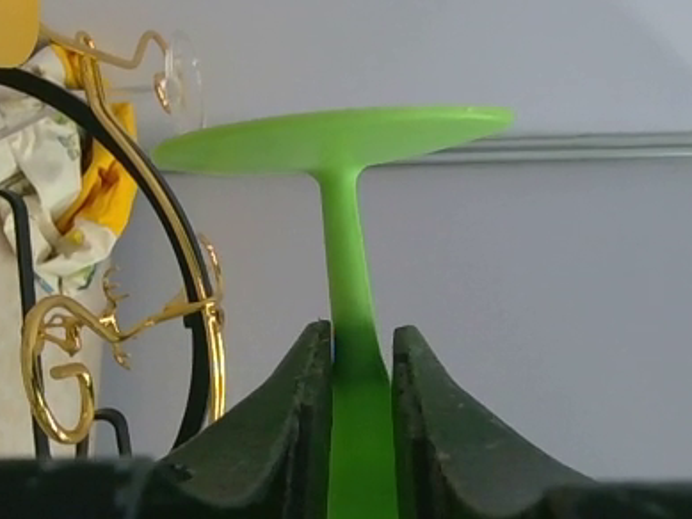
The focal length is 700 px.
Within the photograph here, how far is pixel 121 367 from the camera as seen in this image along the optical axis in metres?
0.942

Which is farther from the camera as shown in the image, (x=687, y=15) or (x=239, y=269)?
(x=239, y=269)

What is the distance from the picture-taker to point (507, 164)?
1.013 meters

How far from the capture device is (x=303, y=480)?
3.24 inches

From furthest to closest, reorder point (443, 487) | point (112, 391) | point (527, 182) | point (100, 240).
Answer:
1. point (527, 182)
2. point (112, 391)
3. point (100, 240)
4. point (443, 487)

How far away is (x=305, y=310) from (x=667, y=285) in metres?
0.506

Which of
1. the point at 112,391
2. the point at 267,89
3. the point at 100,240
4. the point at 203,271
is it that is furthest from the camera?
the point at 112,391

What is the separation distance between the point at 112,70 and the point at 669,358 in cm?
80.1

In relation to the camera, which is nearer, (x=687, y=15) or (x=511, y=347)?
(x=687, y=15)

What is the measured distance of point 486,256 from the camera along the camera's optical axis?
0.975 metres

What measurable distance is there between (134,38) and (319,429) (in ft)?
2.415

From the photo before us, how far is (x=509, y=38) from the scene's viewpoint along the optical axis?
758 mm

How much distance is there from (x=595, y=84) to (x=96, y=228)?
611 millimetres

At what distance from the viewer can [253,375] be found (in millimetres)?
940

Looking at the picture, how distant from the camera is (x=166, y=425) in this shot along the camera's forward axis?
92.2cm

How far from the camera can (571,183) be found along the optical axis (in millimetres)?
1000

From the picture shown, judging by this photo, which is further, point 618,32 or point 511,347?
point 511,347

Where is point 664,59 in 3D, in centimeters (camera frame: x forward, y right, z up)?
(80.0, 37.4, 23.5)

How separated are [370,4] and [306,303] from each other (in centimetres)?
42.2

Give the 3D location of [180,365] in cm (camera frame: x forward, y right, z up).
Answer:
(94.6, -22.3, -14.3)

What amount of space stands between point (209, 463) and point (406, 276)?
898mm

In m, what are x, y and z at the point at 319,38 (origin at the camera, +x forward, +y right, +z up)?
(0.756, -0.029, 0.242)

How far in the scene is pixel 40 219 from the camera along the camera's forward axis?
691 millimetres
